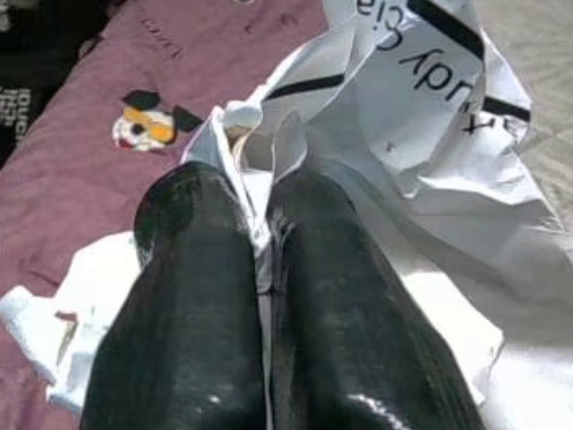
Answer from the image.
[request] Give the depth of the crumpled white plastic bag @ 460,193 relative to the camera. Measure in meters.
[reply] 0.112 meters
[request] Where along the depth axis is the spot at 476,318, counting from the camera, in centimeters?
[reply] 11.3 centimeters
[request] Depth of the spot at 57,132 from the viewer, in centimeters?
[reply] 79.2 centimeters
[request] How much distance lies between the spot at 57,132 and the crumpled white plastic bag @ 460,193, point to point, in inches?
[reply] 29.7 inches
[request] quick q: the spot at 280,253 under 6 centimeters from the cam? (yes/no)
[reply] No
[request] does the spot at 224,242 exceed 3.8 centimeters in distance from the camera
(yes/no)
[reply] Yes
